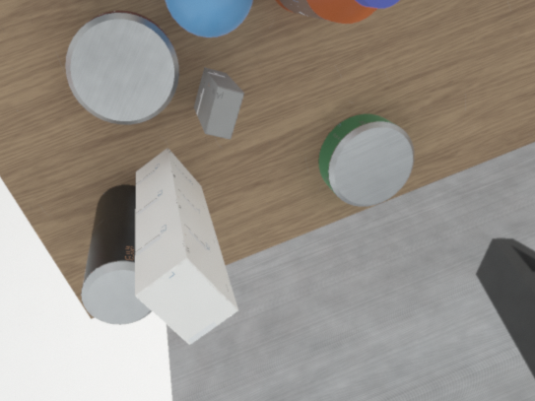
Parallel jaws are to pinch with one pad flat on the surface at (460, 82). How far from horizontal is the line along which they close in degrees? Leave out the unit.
90

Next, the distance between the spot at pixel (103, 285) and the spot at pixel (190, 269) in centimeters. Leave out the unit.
8.2

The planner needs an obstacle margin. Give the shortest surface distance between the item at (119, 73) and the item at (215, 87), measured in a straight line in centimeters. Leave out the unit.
2.2

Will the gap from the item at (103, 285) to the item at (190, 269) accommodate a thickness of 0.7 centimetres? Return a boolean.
False

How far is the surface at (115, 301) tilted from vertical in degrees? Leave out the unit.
90

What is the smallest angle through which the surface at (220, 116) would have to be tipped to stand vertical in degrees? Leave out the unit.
90

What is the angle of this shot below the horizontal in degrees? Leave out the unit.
60

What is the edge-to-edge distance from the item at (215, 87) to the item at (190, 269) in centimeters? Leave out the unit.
4.4

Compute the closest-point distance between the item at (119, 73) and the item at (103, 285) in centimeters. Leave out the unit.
6.4

